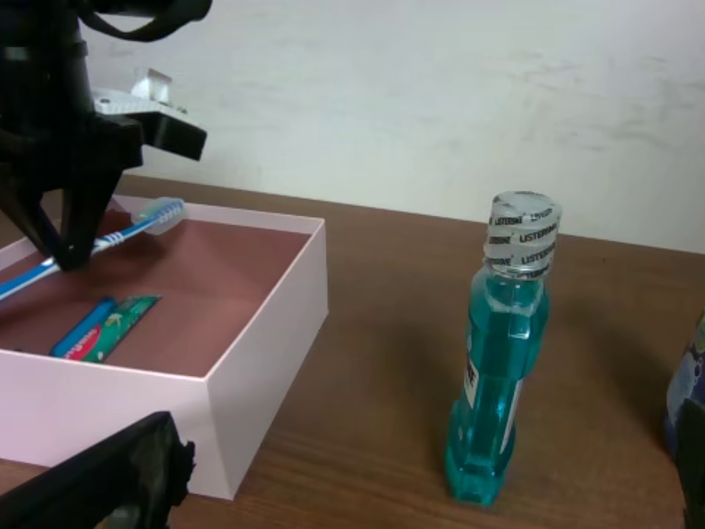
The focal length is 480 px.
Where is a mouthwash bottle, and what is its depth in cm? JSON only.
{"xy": [508, 309], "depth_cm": 21.2}
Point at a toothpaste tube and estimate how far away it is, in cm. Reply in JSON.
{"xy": [94, 338], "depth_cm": 35.7}
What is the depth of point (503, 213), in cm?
20.5
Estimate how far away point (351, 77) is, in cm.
57.7
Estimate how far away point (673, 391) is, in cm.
32.1
